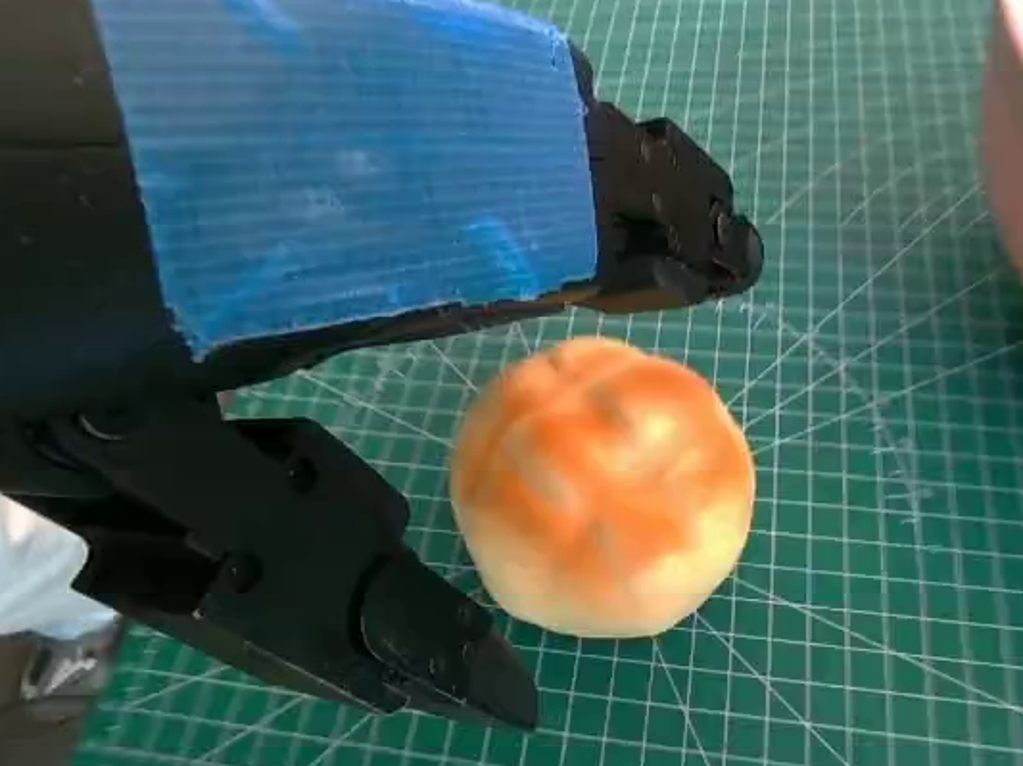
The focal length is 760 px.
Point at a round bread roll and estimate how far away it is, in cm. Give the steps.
Pixel: (601, 465)
Opposite edges: (452, 487), (753, 487)
Span in the image = 753 − 452 = 301 px
Physical span ≈ 7.0 cm
Depth = focal length × physical span / span in the image = 760 × 7.0 / 301 = 17.7 cm
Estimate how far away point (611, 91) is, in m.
0.305
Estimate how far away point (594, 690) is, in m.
0.188
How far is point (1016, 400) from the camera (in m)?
0.217
